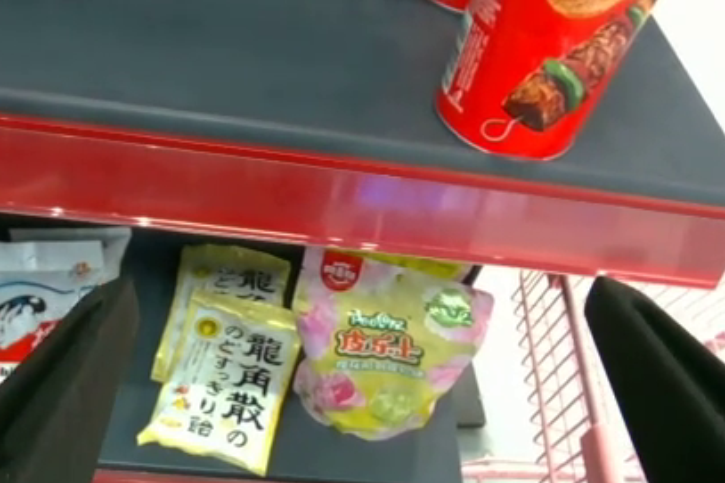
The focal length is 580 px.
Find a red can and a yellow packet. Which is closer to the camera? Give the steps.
Red can: pixel (542, 43), depth ≈ 21.7 cm
Yellow packet: pixel (221, 396), depth ≈ 60.3 cm
Depths: 21.7 < 60.3
Answer: red can
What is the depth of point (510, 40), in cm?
22.1
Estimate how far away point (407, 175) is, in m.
0.255
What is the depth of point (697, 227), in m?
0.273
